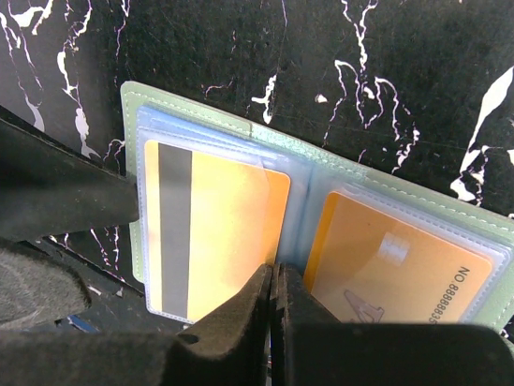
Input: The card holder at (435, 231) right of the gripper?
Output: Yes.
